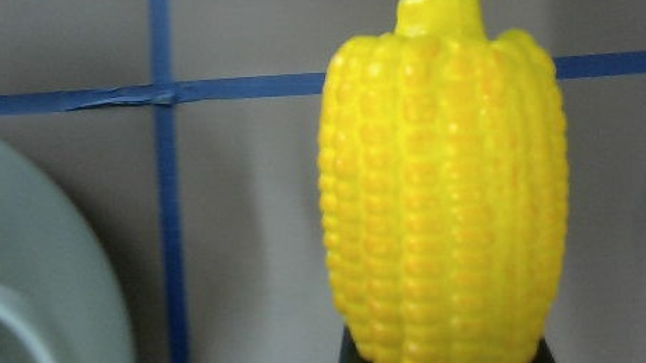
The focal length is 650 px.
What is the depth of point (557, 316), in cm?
29.2
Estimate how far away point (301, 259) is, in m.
0.302
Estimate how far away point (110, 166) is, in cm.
30.9
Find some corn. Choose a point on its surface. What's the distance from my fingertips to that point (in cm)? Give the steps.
Where the fingertips would meet: at (439, 353), depth ≈ 16.0 cm
Corn: at (446, 171), depth ≈ 12.1 cm
Ahead = object depth − fingertip depth = 12.1 − 16.0 = -3.9 cm
Right of the fingertips ≈ -0.2 cm
Down from the fingertips ≈ -4.8 cm
Straight-line distance = √(ahead² + right² + down²) = √((-3.9)² + (-0.2)² + (-4.8)²) = 6.2 cm
